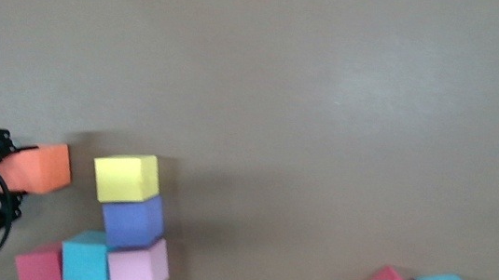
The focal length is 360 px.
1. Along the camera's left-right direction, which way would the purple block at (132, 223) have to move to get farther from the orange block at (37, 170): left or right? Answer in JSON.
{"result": "right"}
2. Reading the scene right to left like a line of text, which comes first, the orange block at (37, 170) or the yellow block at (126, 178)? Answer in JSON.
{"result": "the yellow block"}
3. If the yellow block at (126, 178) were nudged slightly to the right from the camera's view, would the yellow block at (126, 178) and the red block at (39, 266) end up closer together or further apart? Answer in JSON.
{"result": "further apart"}
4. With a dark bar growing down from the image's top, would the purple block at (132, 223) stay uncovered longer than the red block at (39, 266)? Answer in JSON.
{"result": "no"}
